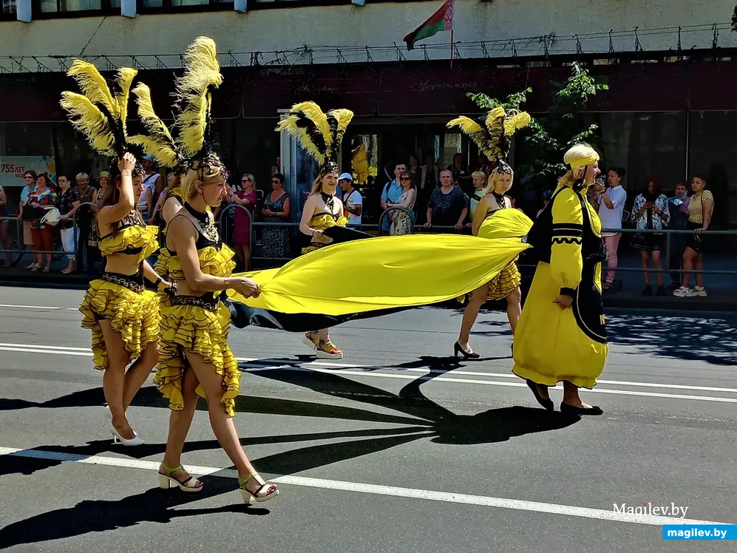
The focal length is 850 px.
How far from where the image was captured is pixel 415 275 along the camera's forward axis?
6.54 metres

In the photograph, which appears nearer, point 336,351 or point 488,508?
point 488,508

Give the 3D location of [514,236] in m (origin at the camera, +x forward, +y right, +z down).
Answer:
(7.36, 1.25, -0.34)

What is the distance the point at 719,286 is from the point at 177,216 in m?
11.4

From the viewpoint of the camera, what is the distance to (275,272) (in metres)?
6.00

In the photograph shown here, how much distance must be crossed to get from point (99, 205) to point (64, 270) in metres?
11.4

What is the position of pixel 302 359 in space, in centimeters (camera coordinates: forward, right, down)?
(893, -69, 87)

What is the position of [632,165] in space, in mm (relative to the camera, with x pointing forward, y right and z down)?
(19412, 5991, -2526)

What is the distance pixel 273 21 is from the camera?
21.2m

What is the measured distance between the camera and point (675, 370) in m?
8.39

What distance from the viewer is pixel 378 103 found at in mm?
18691

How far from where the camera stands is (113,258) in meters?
6.09

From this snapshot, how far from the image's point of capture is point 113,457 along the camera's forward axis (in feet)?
19.1

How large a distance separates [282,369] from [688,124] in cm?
1349

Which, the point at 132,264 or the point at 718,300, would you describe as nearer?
the point at 132,264

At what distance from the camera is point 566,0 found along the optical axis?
18776 millimetres

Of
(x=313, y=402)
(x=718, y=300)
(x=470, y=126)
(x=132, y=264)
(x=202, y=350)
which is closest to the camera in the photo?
(x=202, y=350)

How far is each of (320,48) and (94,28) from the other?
6.73 meters

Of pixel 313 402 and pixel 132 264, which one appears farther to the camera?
pixel 313 402

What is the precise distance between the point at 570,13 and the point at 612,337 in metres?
10.8

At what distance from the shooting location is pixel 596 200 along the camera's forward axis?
14017 mm

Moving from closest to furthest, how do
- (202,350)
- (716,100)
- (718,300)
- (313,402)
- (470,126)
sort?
1. (202,350)
2. (313,402)
3. (470,126)
4. (718,300)
5. (716,100)

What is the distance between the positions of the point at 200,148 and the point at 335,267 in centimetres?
166
